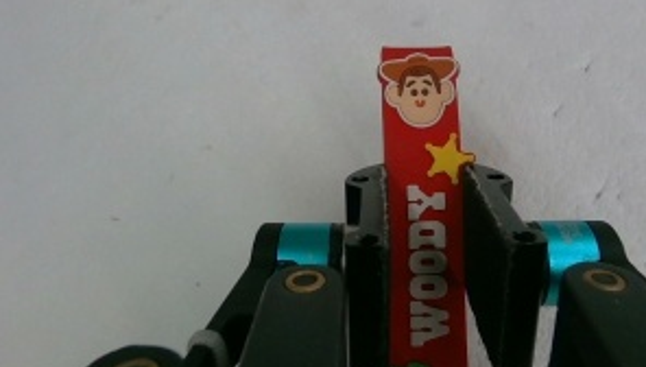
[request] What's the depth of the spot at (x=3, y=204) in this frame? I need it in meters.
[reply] About 0.162 meters
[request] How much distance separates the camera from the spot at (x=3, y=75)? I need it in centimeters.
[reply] About 18.5 centimeters
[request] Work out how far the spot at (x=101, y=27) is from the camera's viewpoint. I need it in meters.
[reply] About 0.185 meters
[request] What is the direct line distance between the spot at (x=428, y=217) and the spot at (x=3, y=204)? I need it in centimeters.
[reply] About 13.9 centimeters
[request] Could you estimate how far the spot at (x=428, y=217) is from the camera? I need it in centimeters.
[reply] About 10.0 centimeters
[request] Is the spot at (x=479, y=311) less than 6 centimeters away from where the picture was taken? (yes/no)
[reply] No
